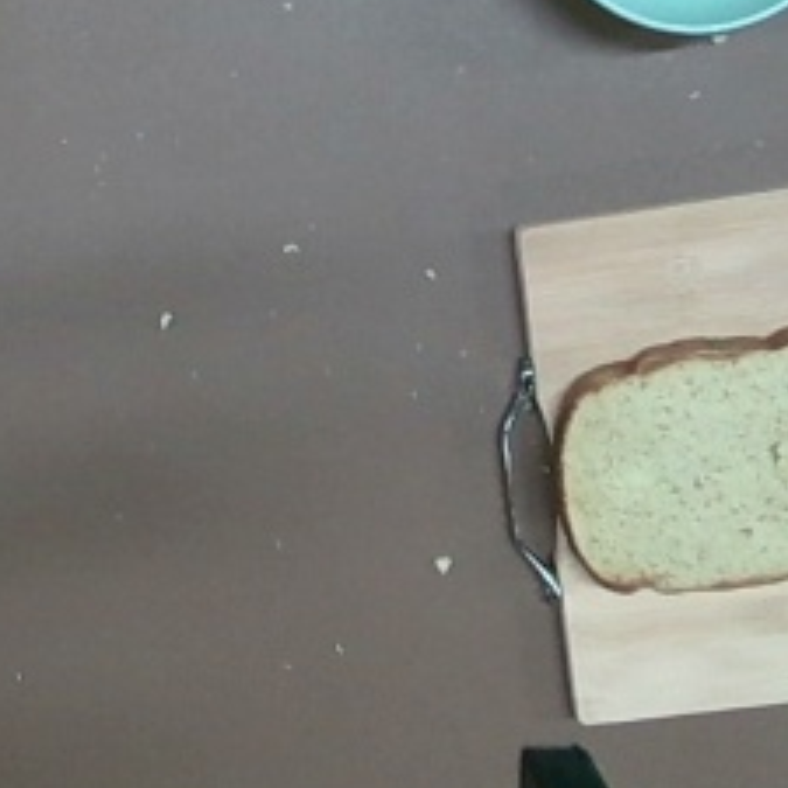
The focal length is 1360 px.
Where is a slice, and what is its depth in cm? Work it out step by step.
Location: (716, 457)
Edge pixels: (708, 340), (738, 587)
Span in pixels = √((738 − 708)² + (587 − 340)²) = 249 px
Actual span ≈ 11.6 cm
Distance from the camera = focal length × actual span / span in pixels = 1360 × 11.6 / 249 = 63.4 cm
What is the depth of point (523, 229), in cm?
59.9
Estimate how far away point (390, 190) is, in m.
0.611
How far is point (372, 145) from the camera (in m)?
0.608
